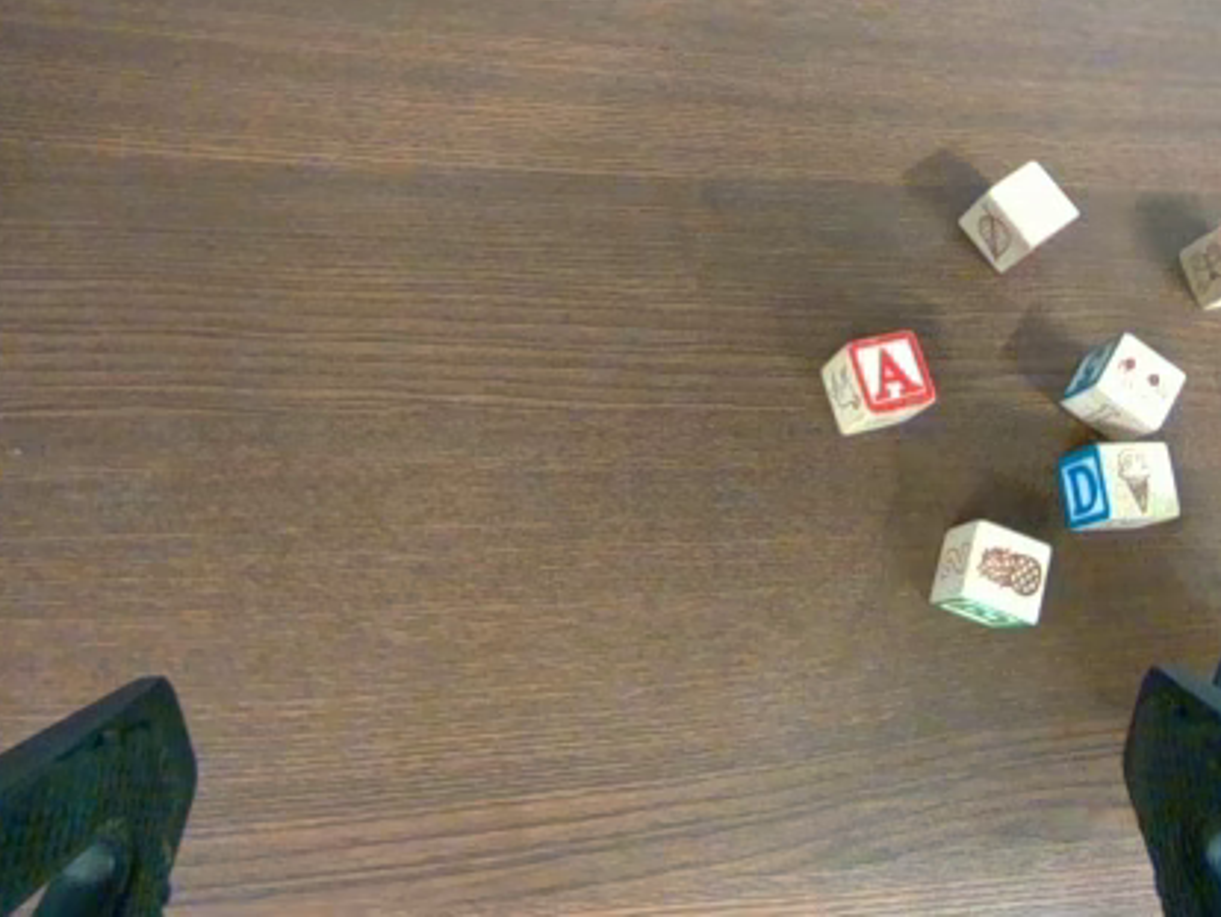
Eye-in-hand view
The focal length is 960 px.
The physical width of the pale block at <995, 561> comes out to 3.8cm.
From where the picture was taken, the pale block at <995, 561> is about 35.4cm away.
